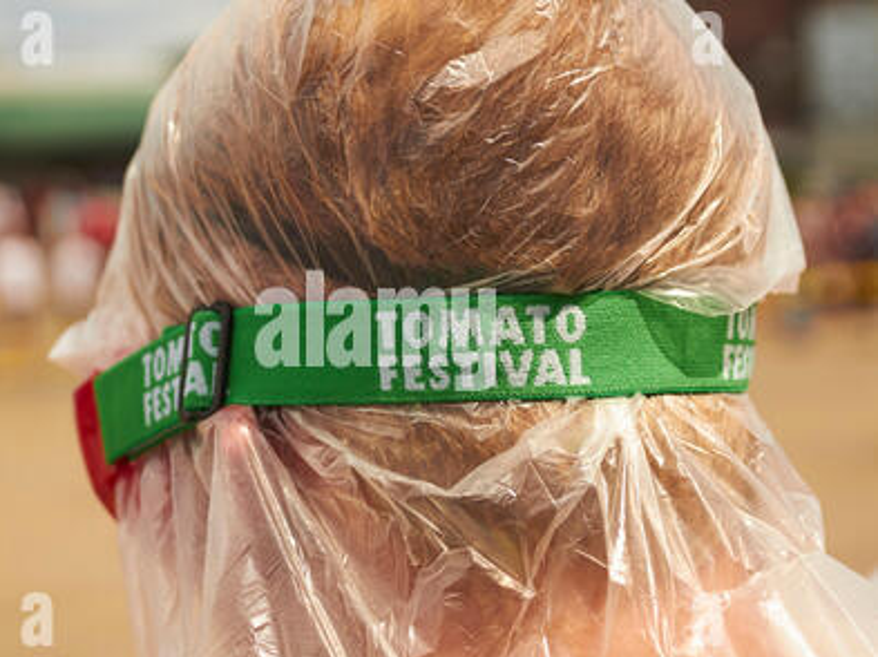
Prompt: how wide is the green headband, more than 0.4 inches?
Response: yep

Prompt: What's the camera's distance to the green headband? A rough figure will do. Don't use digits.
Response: twenty inches

